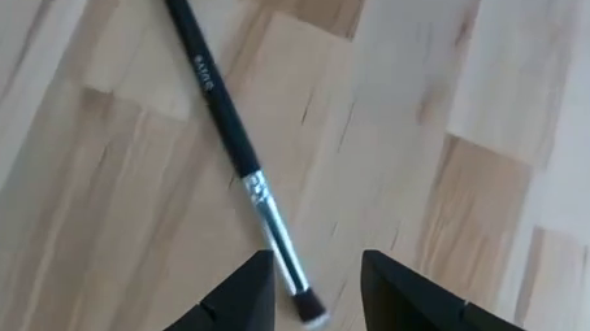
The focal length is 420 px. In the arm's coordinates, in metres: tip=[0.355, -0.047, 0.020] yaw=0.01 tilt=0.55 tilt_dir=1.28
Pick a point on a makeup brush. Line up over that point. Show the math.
Makeup brush: pixel (312, 314)
Going straight down, the gripper lands at: (301, 264)
Gap right in the picture: about 0.004 m
Gap up in the picture: about -0.016 m
Picture right, in the arm's axes = (cos(yaw), sin(yaw)) = (cos(0.01), sin(0.01)) = (1.000, 0.010)
Picture up, in the arm's axes = (-sin(yaw), cos(yaw)) = (-0.010, 1.000)
Move = gap right * picture right + gap up * picture up = 0.004 * (1.000, 0.010) + (-0.016) * (-0.010, 1.000) = (0.004, -0.016) m
Goal = tip + move = (0.355, -0.047) + (0.004, -0.016) = (0.359, -0.063) m
Length of the move = sqrt(0.004^2 + (-0.016)^2) = 0.016 m
Lined up before the move (within 0.02 m)? 0.016 < 0.02, so yes
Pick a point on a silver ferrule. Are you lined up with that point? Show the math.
Silver ferrule: pixel (255, 182)
Going straight down, the gripper lands at: (301, 264)
Gap right in the picture: about -0.016 m
Gap up in the picture: about 0.026 m
Picture right, in the arm's axes = (cos(yaw), sin(yaw)) = (cos(0.01), sin(0.01)) = (1.000, 0.010)
Picture up, in the arm's axes = (-sin(yaw), cos(yaw)) = (-0.010, 1.000)
Move = gap right * picture right + gap up * picture up = -0.016 * (1.000, 0.010) + 0.026 * (-0.010, 1.000) = (-0.016, 0.026) m
Goal = tip + move = (0.355, -0.047) + (-0.016, 0.026) = (0.339, -0.021) m
Length of the move = sqrt((-0.016)^2 + 0.026^2) = 0.031 m
Lined up (within 0.02 m)? 0.031 >= 0.02, so no
